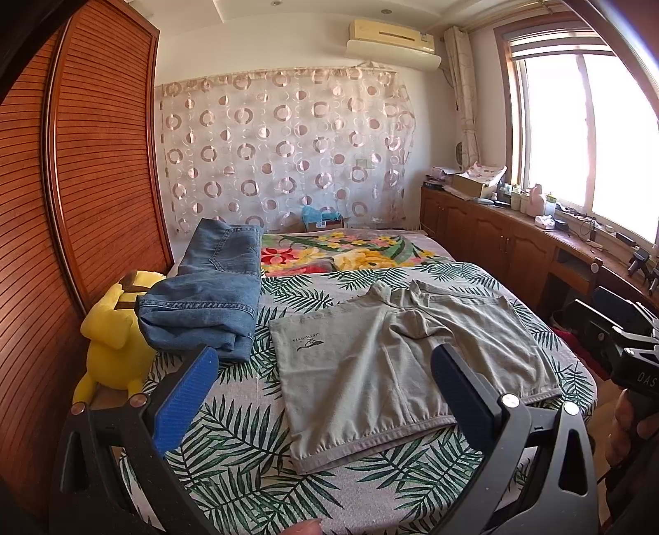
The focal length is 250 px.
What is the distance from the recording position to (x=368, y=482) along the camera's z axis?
0.170 meters

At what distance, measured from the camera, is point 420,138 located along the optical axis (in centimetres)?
190.4

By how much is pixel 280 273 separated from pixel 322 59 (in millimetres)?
1834

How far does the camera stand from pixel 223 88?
1.503m

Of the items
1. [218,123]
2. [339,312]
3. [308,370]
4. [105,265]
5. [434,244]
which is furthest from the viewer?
[218,123]

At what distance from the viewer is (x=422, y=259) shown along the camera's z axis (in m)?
1.166

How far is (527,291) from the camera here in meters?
1.139

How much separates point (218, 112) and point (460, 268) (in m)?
2.017

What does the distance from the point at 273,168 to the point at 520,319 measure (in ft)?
6.378

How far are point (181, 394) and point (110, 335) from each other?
0.519m

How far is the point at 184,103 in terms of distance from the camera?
1.485 meters

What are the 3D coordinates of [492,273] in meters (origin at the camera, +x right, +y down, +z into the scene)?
(1.116, -0.025, 1.420)

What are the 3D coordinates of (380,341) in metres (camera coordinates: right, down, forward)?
(0.076, 0.085, 0.328)

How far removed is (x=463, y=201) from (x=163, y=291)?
6.210 ft

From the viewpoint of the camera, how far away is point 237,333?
0.988 ft

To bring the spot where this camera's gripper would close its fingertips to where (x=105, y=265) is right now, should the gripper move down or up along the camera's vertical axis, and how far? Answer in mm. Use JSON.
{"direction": "up", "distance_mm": 75}

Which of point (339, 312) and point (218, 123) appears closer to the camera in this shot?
point (339, 312)

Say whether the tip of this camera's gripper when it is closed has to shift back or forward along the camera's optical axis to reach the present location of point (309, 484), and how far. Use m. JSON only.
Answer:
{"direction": "forward", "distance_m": 0.041}

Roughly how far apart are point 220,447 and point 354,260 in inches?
38.98

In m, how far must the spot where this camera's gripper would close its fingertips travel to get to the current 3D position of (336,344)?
0.214

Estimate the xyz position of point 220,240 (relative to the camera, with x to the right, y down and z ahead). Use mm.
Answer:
(-185, -66, 436)

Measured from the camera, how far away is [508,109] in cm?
123.3

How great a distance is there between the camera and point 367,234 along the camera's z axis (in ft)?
4.793

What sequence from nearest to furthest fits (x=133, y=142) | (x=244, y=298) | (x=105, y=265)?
(x=244, y=298)
(x=105, y=265)
(x=133, y=142)

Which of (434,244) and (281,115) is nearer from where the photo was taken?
(434,244)

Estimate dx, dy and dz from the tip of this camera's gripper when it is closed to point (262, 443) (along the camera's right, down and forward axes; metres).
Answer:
(-0.060, 0.130, 0.080)

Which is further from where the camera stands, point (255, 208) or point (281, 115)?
point (255, 208)
